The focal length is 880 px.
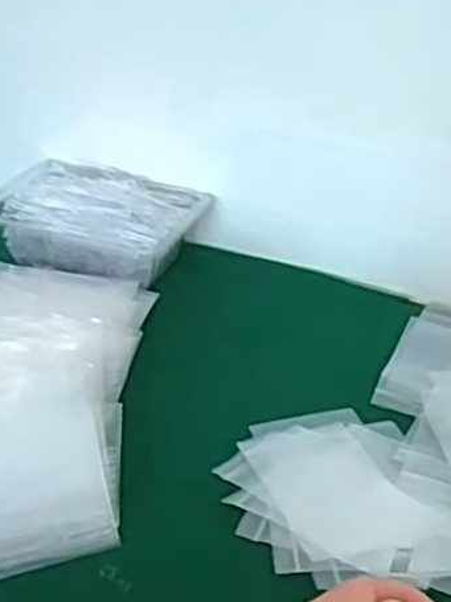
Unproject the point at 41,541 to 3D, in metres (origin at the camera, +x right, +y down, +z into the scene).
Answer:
(-0.109, 0.142, 0.504)

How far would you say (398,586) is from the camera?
39.9 centimetres

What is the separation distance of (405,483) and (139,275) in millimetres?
283

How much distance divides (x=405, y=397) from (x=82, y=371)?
0.24 meters

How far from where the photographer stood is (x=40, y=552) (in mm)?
504

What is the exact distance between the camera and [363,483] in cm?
56.3

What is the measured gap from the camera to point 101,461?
0.53 meters

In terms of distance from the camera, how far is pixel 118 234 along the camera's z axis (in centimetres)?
73.7

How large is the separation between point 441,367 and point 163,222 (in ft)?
0.85

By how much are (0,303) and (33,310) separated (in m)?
0.03

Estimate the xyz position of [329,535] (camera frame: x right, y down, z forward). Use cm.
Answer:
(6.4, 14.2, 52.2)

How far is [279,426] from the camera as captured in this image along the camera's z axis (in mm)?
617

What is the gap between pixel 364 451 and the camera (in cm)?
59.4

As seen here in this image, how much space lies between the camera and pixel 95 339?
1.936ft

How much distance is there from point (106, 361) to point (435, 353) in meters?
0.27

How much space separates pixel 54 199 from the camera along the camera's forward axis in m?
0.77

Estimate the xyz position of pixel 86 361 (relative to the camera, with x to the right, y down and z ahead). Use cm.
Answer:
(-8.9, 4.0, 56.6)
